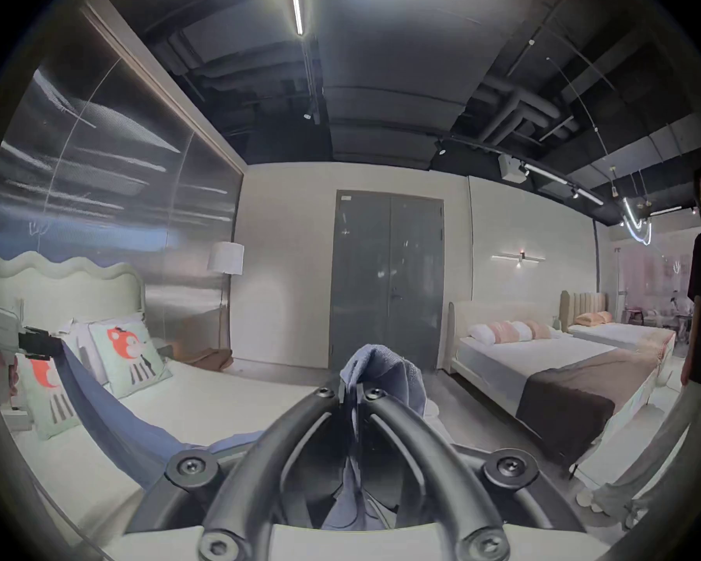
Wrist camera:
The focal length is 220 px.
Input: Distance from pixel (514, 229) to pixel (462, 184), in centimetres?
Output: About 107.1 centimetres apart.
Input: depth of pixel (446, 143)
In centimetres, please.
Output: Looks like 279.4 centimetres.
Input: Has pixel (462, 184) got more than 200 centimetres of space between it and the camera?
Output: yes
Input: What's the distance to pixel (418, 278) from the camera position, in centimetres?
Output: About 272.1 centimetres.
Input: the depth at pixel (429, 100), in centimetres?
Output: 147.8 centimetres from the camera.
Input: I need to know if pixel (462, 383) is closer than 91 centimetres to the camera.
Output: no
